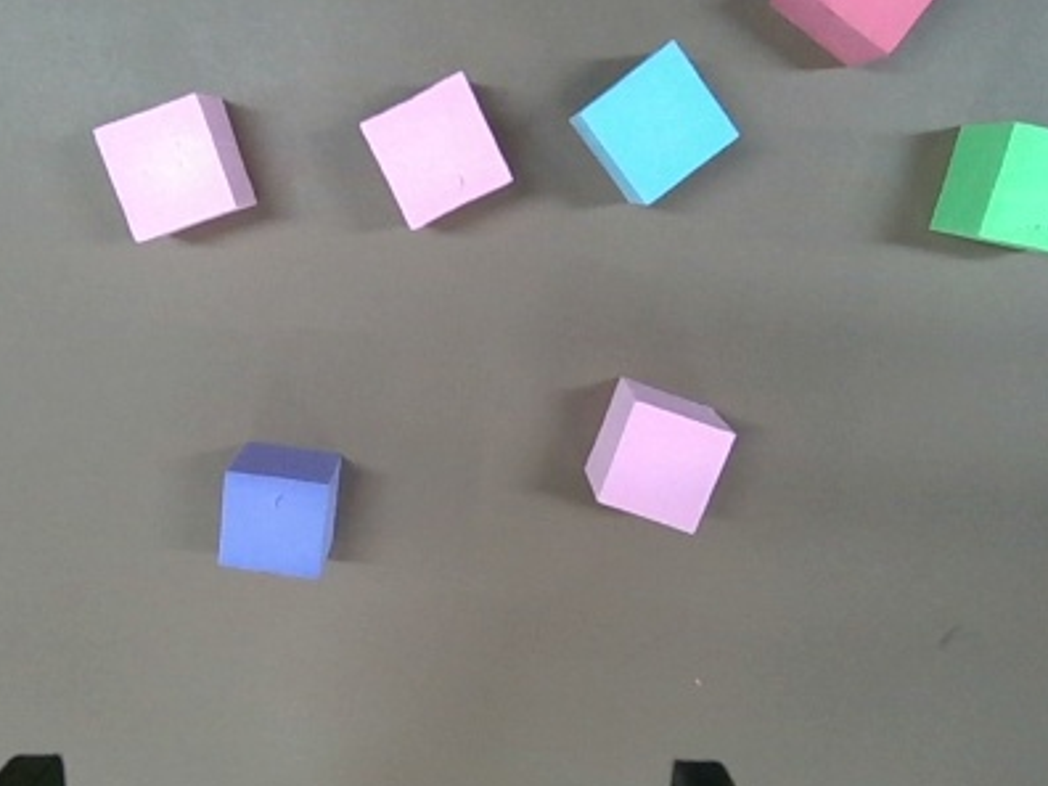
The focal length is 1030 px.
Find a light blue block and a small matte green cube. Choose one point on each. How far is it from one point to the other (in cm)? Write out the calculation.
Light blue block: pixel (655, 128), depth ≈ 52.8 cm
Small matte green cube: pixel (1025, 183), depth ≈ 52.9 cm
Gap across the image ≈ 19.5 cm
Depth gap = 52.9 - 52.8 = 0.1 cm
Straight-line distance = √(gap across the image² + depth gap²) = √(19.5² + 0.1²) = 19.5 cm
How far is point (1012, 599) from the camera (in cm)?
64.5
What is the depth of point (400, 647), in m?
0.67
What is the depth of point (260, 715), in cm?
69.0
